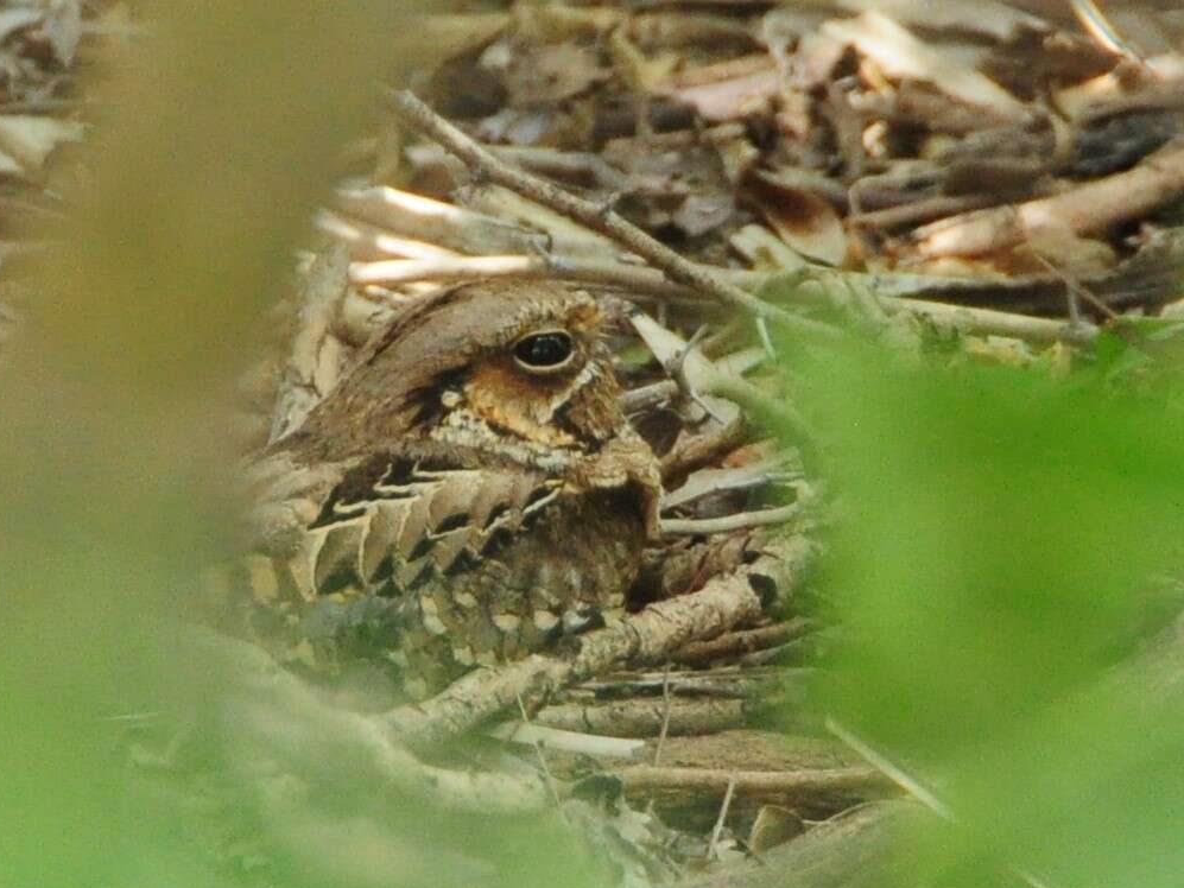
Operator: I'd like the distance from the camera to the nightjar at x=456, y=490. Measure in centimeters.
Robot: 92.0 centimeters
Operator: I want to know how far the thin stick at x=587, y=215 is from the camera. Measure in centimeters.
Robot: 104.6 centimeters
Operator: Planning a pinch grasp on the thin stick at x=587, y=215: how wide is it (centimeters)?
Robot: 0.8 centimeters
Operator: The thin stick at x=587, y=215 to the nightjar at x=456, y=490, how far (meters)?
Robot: 0.169 meters
